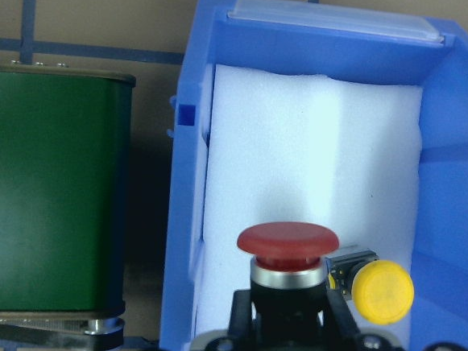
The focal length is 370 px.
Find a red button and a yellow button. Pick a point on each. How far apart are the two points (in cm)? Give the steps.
Red button: pixel (283, 245), depth ≈ 14.2 cm
Yellow button: pixel (382, 290), depth ≈ 22.0 cm
Difference in the image plane ≈ 7.5 cm
Depth difference = 22.0 − 14.2 = 7.8 cm
Total distance = √(difference in the image plane² + depth difference²) = √(7.5² + 7.8²) = 10.8 cm
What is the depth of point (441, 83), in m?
0.29
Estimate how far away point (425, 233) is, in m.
0.29
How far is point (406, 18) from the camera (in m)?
0.28
